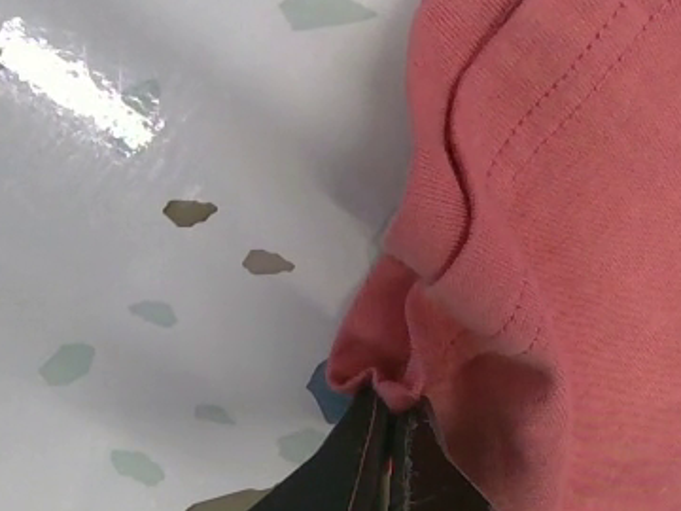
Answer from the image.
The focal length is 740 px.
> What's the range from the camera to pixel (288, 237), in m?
0.138 m
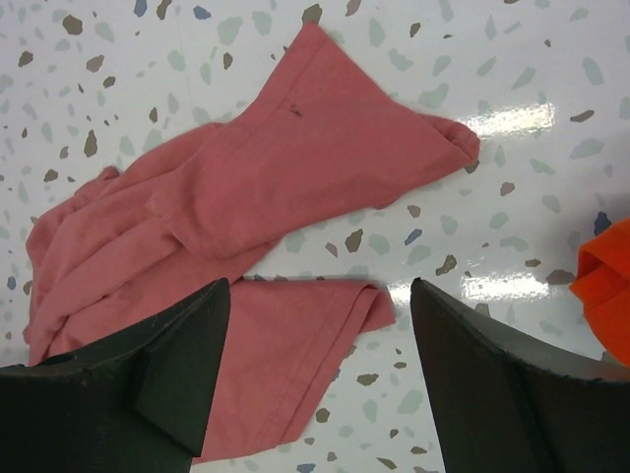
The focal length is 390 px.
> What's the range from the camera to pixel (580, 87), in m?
0.255 m
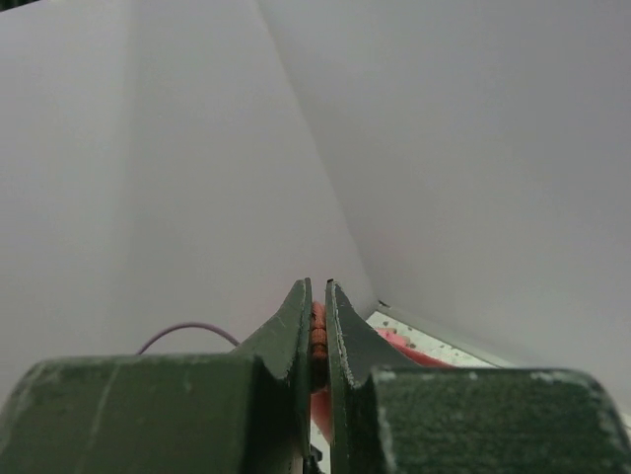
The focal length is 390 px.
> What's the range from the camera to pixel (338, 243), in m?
1.031 m
